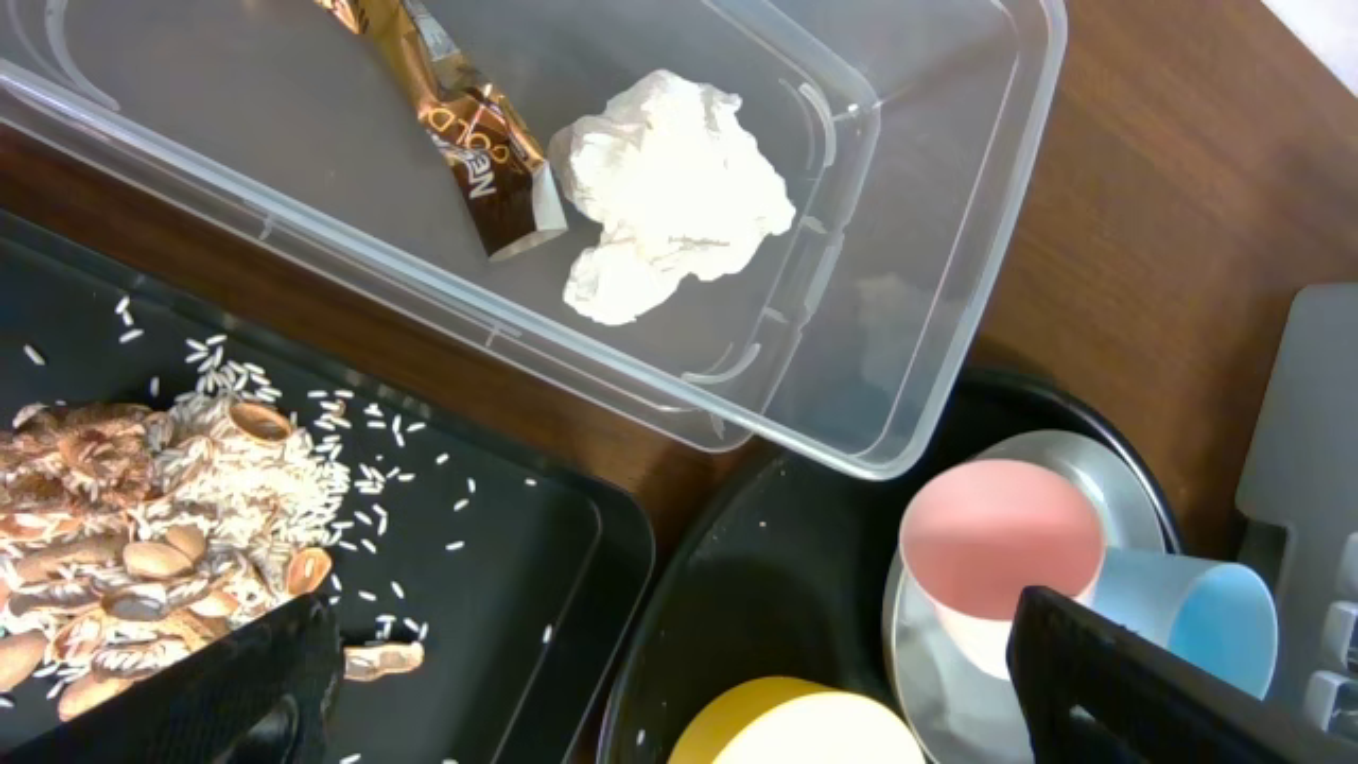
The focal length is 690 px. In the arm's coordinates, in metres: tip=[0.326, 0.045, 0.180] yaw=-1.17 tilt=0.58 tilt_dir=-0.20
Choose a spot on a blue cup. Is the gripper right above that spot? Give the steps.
Blue cup: at (1195, 603)
Where the gripper would land: (508, 471)
Gap right in the picture ≈ 0.306 m
Gap up in the picture ≈ -0.064 m
Picture right, in the arm's axes = (cos(yaw), sin(yaw)) = (cos(-1.17), sin(-1.17)) = (0.390, -0.921)
Picture up, in the arm's axes = (-sin(yaw), cos(yaw)) = (0.921, 0.390)
Move = gap right × picture right + gap up × picture up = 0.306 × (0.390, -0.921) + (-0.064) × (0.921, 0.390) = (0.060, -0.307) m
Goal = tip + move = (0.326, 0.045) + (0.060, -0.307) = (0.386, -0.262) m
Distance to move = √(0.060² + (-0.307)²) = 0.313 m
Lined up (within 0.02 m)? 0.313 ≥ 0.02, so no
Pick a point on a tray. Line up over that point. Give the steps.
Tray: at (548, 571)
Where the gripper would land: (508, 471)
Gap right in the picture ≈ 0.017 m
Gap up in the picture ≈ -0.042 m
Picture right, in the arm's axes = (cos(yaw), sin(yaw)) = (cos(-1.17), sin(-1.17)) = (0.390, -0.921)
Picture up, in the arm's axes = (-sin(yaw), cos(yaw)) = (0.921, 0.390)
Move = gap right × picture right + gap up × picture up = 0.017 × (0.390, -0.921) + (-0.042) × (0.921, 0.390) = (-0.032, -0.032) m
Goal = tip + move = (0.326, 0.045) + (-0.032, -0.032) = (0.294, 0.013) m
Distance to move = √((-0.032)² + (-0.032)²) = 0.045 m
Already lined up (within 0.02 m)? 0.045 ≥ 0.02, so no
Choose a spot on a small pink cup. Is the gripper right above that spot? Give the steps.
Small pink cup: at (1002, 531)
Where the gripper would land: (508, 471)
Gap right in the picture ≈ 0.203 m
Gap up in the picture ≈ -0.026 m
Picture right, in the arm's axes = (cos(yaw), sin(yaw)) = (cos(-1.17), sin(-1.17)) = (0.390, -0.921)
Picture up, in the arm's axes = (-sin(yaw), cos(yaw)) = (0.921, 0.390)
Move = gap right × picture right + gap up × picture up = 0.203 × (0.390, -0.921) + (-0.026) × (0.921, 0.390) = (0.055, -0.197) m
Goal = tip + move = (0.326, 0.045) + (0.055, -0.197) = (0.381, -0.152) m
Distance to move = √(0.055² + (-0.197)²) = 0.205 m
Lined up (within 0.02 m)? 0.205 ≥ 0.02, so no
